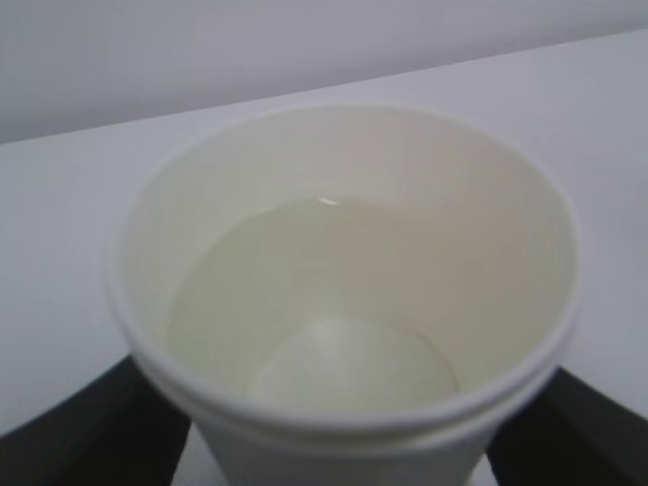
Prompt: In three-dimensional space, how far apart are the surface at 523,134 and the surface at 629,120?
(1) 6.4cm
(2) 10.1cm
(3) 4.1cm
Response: 1

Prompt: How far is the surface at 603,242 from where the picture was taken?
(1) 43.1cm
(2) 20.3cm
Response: 2

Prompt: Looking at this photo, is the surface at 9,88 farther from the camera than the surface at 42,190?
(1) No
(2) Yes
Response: 2

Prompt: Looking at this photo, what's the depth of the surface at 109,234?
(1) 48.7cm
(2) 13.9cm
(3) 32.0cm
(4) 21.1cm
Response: 4

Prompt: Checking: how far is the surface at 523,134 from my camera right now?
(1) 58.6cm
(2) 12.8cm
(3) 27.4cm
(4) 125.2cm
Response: 3

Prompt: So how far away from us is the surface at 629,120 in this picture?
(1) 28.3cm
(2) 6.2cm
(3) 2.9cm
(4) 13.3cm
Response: 1

